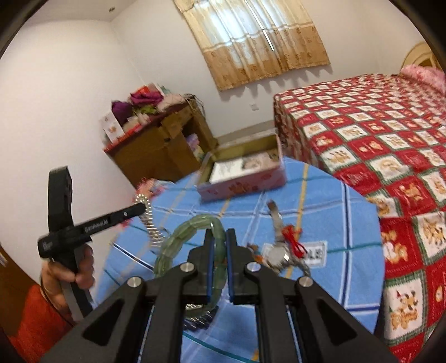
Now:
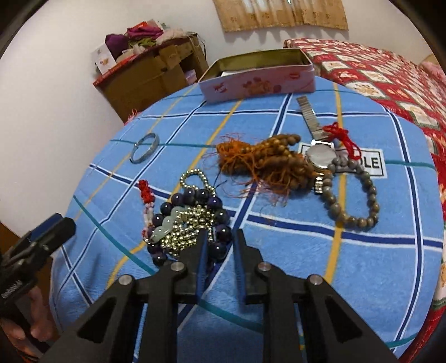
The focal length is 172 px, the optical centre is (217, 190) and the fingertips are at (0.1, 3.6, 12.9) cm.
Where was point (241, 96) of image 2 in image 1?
[228, 196]
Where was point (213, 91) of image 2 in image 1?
[207, 193]
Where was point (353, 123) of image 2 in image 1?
[308, 220]
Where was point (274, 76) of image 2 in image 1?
[250, 179]
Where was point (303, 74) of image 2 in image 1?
[274, 174]
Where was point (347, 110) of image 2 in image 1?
[308, 204]
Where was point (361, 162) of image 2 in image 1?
[307, 255]
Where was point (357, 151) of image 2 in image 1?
[302, 250]
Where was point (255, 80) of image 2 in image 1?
[237, 184]
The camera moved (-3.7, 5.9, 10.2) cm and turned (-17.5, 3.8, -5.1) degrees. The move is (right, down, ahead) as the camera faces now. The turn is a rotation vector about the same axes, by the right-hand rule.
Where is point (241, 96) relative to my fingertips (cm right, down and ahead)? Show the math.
Match in image 1: (228, 196)
Lens distortion: too large to triangulate
Estimated depth ≈ 25.5 cm
Right of the camera ≈ 4.0 cm
Down from the camera ≈ -15.8 cm
Offset = (right, down, depth) − fingertips = (4.0, -15.8, 25.5) − (0.1, 3.6, 12.9) = (3.9, -19.4, 12.6) cm
Between the fingers? no
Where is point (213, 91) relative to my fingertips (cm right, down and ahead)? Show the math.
Match in image 1: (207, 193)
Lens distortion: too large to triangulate
Estimated depth ≈ 25.9 cm
Right of the camera ≈ -0.7 cm
Down from the camera ≈ -17.1 cm
Offset = (right, down, depth) − fingertips = (-0.7, -17.1, 25.9) − (0.1, 3.6, 12.9) = (-0.8, -20.7, 13.0) cm
Between the fingers? no
